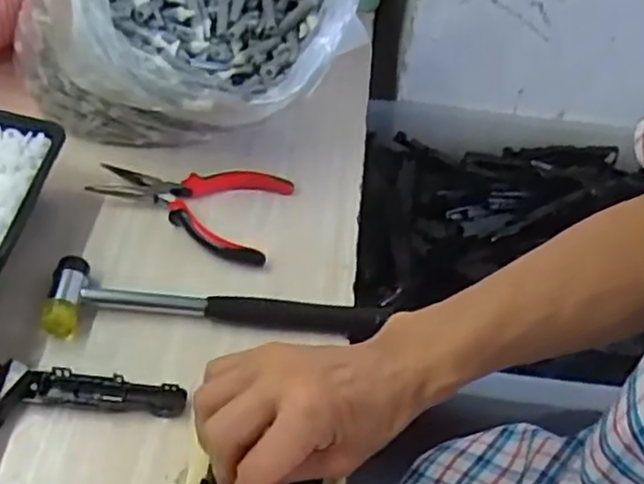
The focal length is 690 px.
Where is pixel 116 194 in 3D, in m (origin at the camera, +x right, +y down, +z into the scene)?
(-0.165, -0.037, 0.549)

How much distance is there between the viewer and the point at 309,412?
33.0 centimetres

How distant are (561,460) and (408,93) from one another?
1.446ft

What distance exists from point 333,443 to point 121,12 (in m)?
0.378

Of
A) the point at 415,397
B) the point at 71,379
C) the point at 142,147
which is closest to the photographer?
the point at 415,397

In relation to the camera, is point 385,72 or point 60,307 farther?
point 385,72

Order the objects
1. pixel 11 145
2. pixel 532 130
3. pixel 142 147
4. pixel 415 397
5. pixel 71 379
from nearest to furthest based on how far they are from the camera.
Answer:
pixel 415 397 < pixel 71 379 < pixel 11 145 < pixel 142 147 < pixel 532 130

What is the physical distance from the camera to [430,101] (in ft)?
2.570

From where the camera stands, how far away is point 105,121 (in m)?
0.579

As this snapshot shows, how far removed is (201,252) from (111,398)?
14.0 centimetres

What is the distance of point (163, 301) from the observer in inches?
18.63

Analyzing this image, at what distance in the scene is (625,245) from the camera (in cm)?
41.7

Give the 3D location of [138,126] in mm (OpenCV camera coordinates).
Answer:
(-151, -93, 567)

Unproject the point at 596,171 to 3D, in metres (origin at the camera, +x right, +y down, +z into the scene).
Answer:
(0.306, -0.076, 0.809)

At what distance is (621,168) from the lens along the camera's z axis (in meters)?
0.801

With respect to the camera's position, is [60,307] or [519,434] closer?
[60,307]

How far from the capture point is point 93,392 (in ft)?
1.413

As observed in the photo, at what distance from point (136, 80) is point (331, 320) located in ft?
0.729

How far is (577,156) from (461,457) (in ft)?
1.366

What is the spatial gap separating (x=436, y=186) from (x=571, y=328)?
15.40 inches

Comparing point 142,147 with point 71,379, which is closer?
point 71,379

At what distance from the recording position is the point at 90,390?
43.1 centimetres

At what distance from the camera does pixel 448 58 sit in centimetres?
76.0
